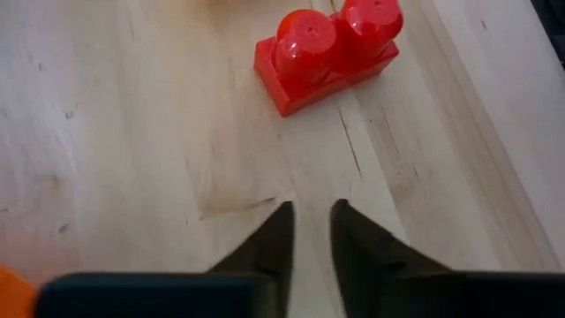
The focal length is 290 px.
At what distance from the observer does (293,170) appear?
138 mm

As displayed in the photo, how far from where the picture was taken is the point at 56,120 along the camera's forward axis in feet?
0.408

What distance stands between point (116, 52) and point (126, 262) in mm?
96

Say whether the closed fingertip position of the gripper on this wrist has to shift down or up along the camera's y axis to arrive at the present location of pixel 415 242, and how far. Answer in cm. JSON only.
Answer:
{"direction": "down", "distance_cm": 2.1}

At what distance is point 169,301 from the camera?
0.036m

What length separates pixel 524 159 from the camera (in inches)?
6.35

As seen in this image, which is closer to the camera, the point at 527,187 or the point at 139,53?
the point at 139,53

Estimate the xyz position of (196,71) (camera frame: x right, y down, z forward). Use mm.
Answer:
(-43, -44, 139)

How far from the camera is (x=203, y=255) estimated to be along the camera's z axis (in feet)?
0.405

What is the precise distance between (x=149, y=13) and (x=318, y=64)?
0.092m

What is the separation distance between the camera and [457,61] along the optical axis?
167 millimetres

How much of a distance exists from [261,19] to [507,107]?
0.150m

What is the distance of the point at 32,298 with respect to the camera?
0.346 ft

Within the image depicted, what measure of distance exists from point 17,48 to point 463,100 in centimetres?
22.6

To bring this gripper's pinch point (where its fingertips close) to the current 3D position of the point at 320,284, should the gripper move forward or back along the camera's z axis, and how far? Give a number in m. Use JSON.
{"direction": "forward", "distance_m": 0.020}

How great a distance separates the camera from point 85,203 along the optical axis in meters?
0.120

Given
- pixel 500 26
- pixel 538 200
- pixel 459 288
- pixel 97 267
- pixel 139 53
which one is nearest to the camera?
pixel 459 288

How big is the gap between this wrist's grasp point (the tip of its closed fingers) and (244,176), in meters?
0.039

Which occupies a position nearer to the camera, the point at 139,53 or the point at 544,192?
the point at 139,53

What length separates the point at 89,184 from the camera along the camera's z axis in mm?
122

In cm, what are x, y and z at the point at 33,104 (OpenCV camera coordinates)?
(-11.0, -2.5, 12.4)

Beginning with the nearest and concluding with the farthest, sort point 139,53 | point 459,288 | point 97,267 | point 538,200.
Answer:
point 459,288 < point 97,267 < point 139,53 < point 538,200

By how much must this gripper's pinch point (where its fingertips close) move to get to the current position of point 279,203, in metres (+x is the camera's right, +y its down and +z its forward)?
(-0.013, 0.000, 0.024)

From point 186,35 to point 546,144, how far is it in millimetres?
211

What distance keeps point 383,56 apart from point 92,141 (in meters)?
0.138

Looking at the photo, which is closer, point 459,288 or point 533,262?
point 459,288

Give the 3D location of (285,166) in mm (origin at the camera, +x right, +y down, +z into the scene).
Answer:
(0, 2, 137)
